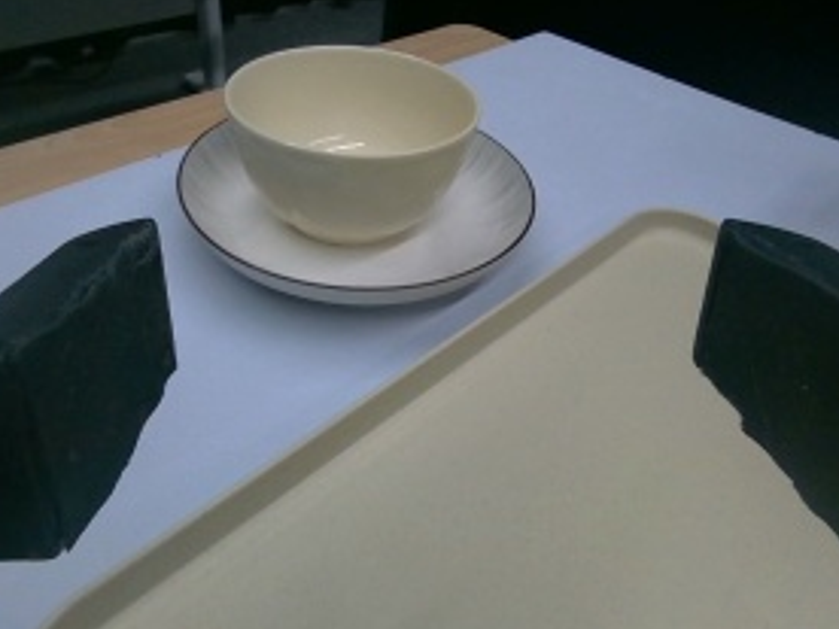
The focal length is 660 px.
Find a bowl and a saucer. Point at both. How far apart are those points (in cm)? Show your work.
Bowl: at (351, 116), depth ~ 36.8 cm
Saucer: at (421, 265), depth ~ 32.5 cm
Offset in the image plane ~ 9.3 cm
Depth offset = 36.8 - 32.5 = 4.3 cm
Distance = sqrt(offset in the image plane**2 + depth offset**2) = sqrt(9.3**2 + 4.3**2) = 10.2 cm
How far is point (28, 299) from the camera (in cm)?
7.3
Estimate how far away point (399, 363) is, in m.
0.285
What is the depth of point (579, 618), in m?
0.206
